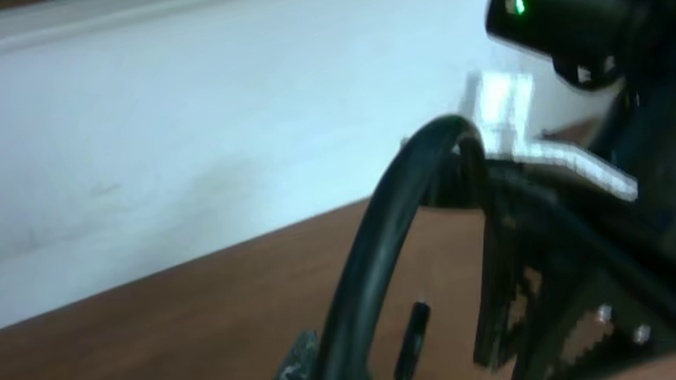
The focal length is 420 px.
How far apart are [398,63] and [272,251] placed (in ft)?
1.14

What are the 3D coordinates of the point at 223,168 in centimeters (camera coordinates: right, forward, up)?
(-16.6, 60.0, 3.0)

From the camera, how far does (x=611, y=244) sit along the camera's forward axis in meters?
0.16

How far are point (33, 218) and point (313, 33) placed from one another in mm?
437

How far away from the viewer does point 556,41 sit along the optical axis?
0.651 ft

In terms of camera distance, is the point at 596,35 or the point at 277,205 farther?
the point at 277,205

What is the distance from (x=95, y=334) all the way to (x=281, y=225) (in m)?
0.32

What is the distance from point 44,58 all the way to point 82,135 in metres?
0.10

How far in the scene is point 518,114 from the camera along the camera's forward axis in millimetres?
158

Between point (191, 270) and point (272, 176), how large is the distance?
197 millimetres

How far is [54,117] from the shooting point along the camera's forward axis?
0.48m

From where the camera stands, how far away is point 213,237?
0.66 meters

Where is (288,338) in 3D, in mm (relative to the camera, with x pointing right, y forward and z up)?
(-64, 534, -194)

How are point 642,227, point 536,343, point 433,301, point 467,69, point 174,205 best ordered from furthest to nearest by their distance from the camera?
point 467,69 → point 174,205 → point 433,301 → point 536,343 → point 642,227

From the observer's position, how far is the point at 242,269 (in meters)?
0.64

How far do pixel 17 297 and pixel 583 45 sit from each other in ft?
2.40

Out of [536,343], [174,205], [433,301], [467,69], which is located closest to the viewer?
[536,343]

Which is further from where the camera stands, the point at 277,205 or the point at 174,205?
the point at 277,205

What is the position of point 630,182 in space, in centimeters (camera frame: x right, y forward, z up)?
(11.6, 16.4, 0.3)

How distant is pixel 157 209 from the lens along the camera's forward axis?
1.951 ft

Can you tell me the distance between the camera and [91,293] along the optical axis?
0.63m

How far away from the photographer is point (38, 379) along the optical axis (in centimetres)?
52.6
